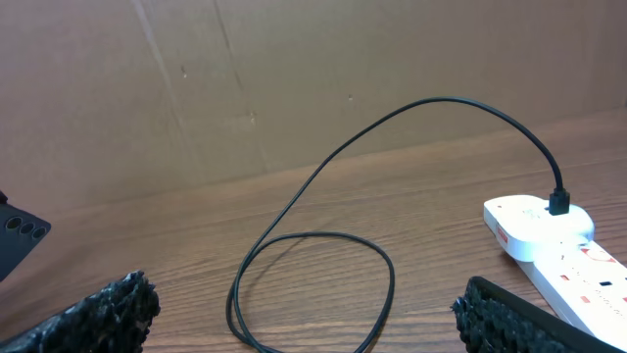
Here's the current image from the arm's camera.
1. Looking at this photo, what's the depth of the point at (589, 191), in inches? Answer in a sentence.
The point at (589, 191) lies at roughly 15.0 inches from the camera.
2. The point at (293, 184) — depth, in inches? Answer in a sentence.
The estimated depth of the point at (293, 184) from the camera is 23.1 inches.
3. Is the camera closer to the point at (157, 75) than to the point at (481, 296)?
No.
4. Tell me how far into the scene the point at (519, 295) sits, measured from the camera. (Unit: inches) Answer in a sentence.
From the lens, the point at (519, 295) is about 11.0 inches away.
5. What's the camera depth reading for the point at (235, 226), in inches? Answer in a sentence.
From the lens, the point at (235, 226) is about 19.7 inches away.
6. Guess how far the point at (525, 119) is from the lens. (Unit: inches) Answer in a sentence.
Along the camera's viewing axis, the point at (525, 119) is 22.8 inches out.
